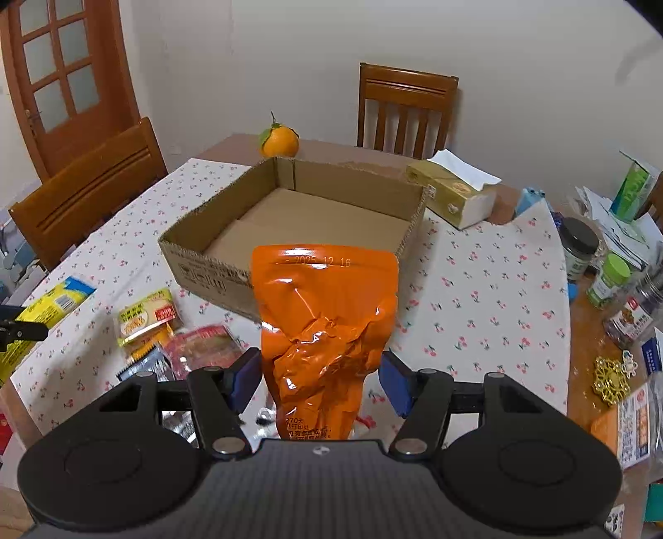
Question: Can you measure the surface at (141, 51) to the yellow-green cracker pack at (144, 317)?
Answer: I'd say 202.4 cm.

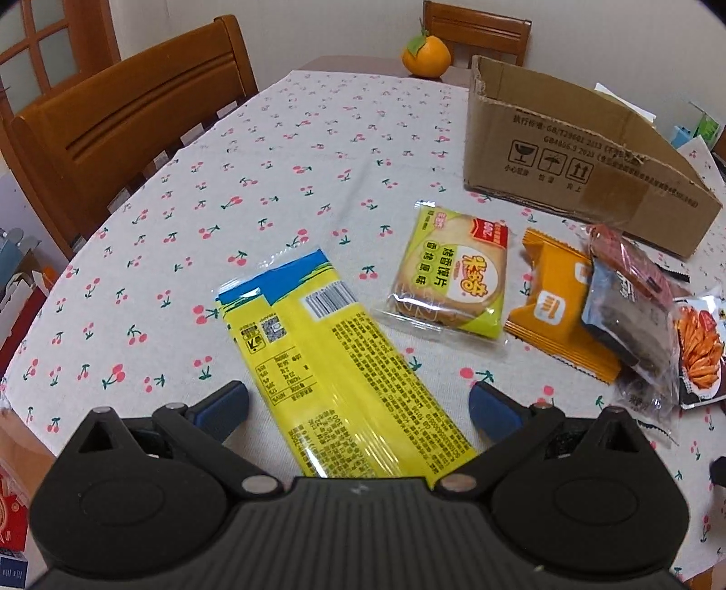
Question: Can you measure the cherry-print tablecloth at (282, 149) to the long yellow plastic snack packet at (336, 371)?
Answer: I'd say 23.2 cm.

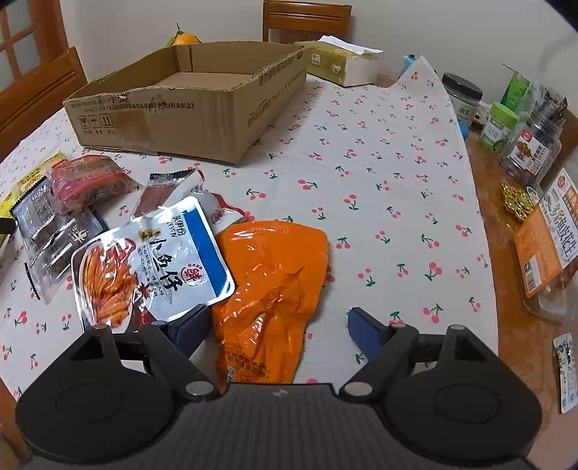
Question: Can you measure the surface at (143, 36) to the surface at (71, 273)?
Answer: I'd say 170.7 cm.

